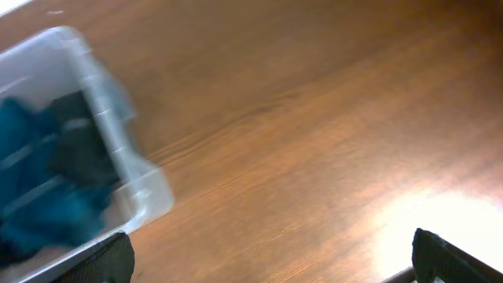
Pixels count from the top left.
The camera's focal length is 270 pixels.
1. Along the gripper's pointing direction, how far is the fingertip plane from the container at (49, 68)? Tell me briefly.
The container at (49, 68) is 31.8 cm ahead.
2. In the image from the wrist camera, what shift lines the gripper up on the container at (49, 68)? Tell me briefly.
Move 30.1 cm left and 1.8 cm up to align with the container at (49, 68).
